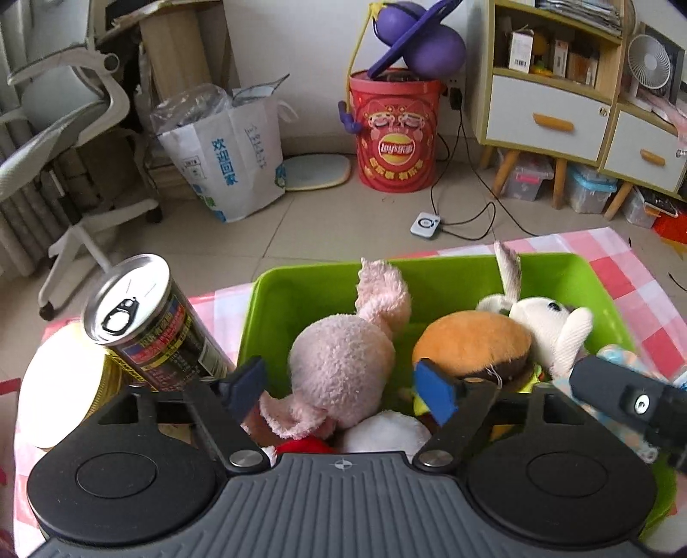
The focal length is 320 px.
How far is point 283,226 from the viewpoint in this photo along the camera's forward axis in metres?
0.87

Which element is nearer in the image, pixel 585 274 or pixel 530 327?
pixel 530 327

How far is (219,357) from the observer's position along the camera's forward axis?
0.17m

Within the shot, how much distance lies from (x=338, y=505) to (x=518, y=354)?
0.451ft

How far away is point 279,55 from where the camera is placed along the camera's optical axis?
858 mm

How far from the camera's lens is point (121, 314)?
118 mm

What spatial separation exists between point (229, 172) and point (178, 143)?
0.570 feet

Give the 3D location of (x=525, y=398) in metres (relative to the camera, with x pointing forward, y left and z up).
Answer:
(0.082, -0.056, -0.033)

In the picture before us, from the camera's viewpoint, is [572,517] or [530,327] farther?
[530,327]

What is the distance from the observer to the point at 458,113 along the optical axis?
0.85 meters

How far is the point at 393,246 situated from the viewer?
782 mm

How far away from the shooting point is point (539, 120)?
618 mm

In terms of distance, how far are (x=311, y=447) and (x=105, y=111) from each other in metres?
0.97

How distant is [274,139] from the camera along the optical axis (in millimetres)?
867

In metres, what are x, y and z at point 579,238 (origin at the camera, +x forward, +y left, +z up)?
(0.306, -0.286, 0.062)

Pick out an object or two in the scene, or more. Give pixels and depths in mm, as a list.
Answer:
- burger plush (470, 344): 152 mm
- drink can (150, 330): 118 mm
- red snack bucket (396, 128): 776 mm
- pink plush (343, 361): 152 mm
- white rabbit doll (545, 321): 165 mm
- green bin (326, 283): 219 mm

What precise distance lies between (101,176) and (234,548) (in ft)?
5.21

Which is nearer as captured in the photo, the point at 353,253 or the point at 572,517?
the point at 572,517
